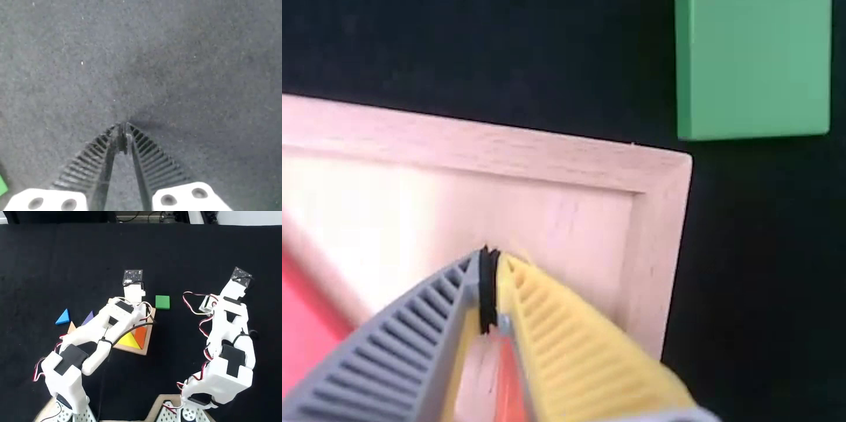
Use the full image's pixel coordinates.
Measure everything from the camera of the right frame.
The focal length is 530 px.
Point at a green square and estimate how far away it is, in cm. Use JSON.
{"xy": [753, 57], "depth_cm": 12.4}
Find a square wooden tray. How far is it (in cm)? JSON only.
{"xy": [659, 251], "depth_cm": 13.5}
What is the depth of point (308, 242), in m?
0.129
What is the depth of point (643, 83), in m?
0.129
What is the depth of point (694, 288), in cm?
13.6
